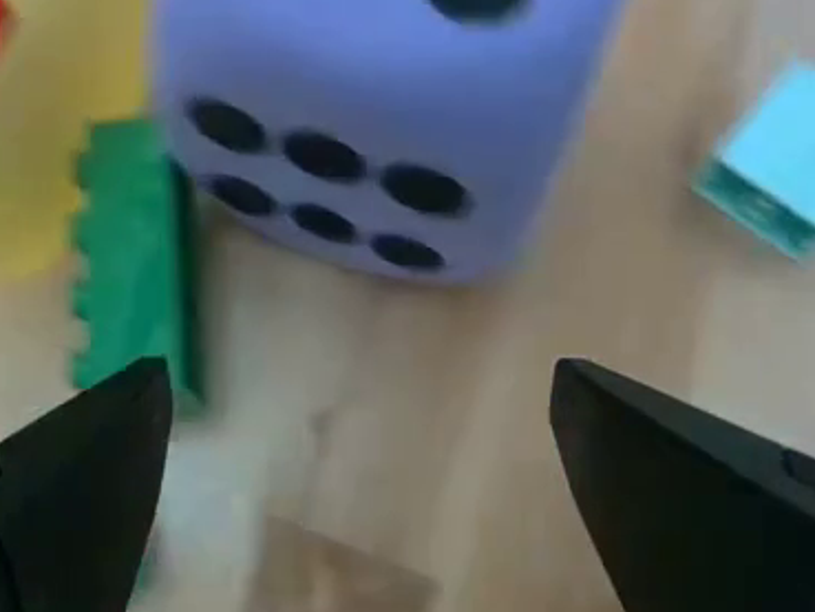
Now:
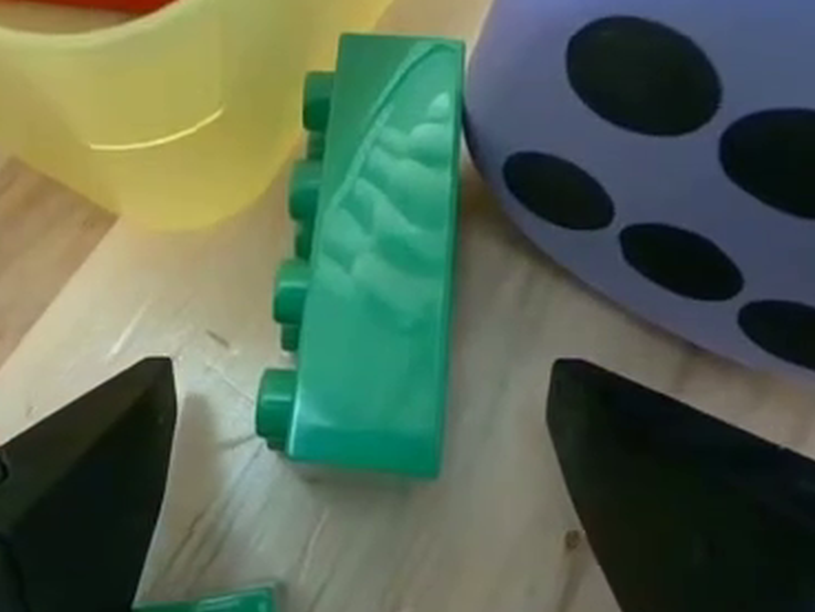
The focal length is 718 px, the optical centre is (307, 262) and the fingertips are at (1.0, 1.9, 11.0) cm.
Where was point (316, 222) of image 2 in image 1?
[96, 252]
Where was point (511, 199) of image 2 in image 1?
[226, 205]
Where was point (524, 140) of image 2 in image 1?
[210, 169]
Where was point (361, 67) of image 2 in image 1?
[109, 143]
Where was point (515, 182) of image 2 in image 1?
[221, 194]
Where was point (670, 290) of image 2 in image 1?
[334, 241]
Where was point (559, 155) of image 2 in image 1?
[230, 174]
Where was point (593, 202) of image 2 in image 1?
[258, 197]
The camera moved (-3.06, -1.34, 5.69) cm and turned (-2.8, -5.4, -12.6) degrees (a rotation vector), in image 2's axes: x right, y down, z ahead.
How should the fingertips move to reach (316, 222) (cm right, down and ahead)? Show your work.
Same point in image 1: (96, 252)
Lens distortion: small
Corrected for the turn = (96, 252) rotated by (2.8, 5.4, 12.6) degrees = (178, 180)
Shift in x = 178 - 316 = -138 px
Pixels from centre = 178 - 307 = -129 px
Depth = (focal length × move right - pixels from centre × move ahead) / shift = (718 × (-3.06) - (-129) × 5.69) / (-138) = (-2197.08 - (-734.01)) / (-138) = -1463.07 / (-138) = 10.6 cm
Right of the camera = (x - centre x) × depth / focal length = (316 - 307) × 10.6 / 718 = 0.1 cm
Down from the camera = (y - centre y) × depth / focal length = (222 - 262) × 10.6 / 718 = -0.6 cm
From the fingertips = (right, down, depth) - fingertips = (0.1, -0.6, 10.6) - (1.0, 1.9, 11.0) = (-0.9, -2.5, -0.4) cm
Would closing now pinch that exact spot? no
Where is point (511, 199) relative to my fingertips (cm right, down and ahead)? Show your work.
Same point in image 1: (226, 205)
Lens distortion: small
Corrected for the turn = (226, 205) rotated by (2.8, 5.4, 12.6) degrees = (311, 161)
Shift in x = 311 - 511 = -200 px
Pixels from centre = 311 - 307 = 4 px
Depth = (focal length × move right - pixels from centre × move ahead) / shift = (718 × (-3.06) - 4 × 5.69) / (-200) = (-2197.08 - 22.76) / (-200) = -2219.84 / (-200) = 11.1 cm
Right of the camera = (x - centre x) × depth / focal length = (511 - 307) × 11.1 / 718 = 3.2 cm
Down from the camera = (y - centre y) × depth / focal length = (199 - 262) × 11.1 / 718 = -1.0 cm
From the fingertips = (right, down, depth) - fingertips = (3.2, -1.0, 11.1) - (1.0, 1.9, 11.0) = (2.2, -2.9, 0.1) cm
Would closing now pinch that exact spot? no
